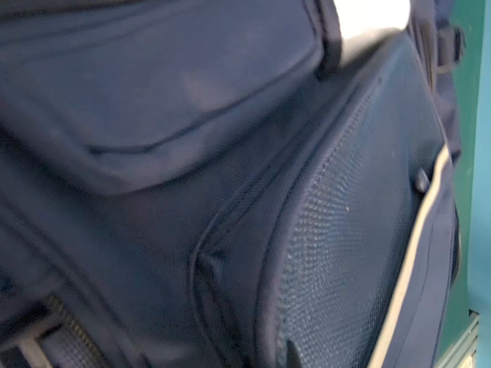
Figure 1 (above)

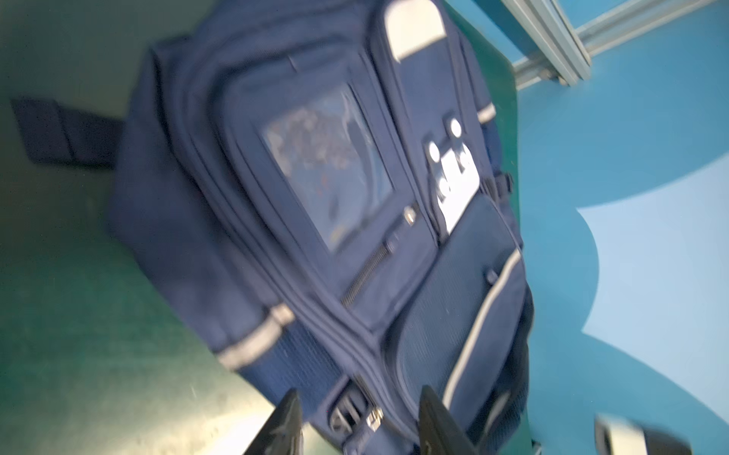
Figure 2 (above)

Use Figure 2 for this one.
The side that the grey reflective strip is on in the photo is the left.
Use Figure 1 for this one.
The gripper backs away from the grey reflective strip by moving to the left.
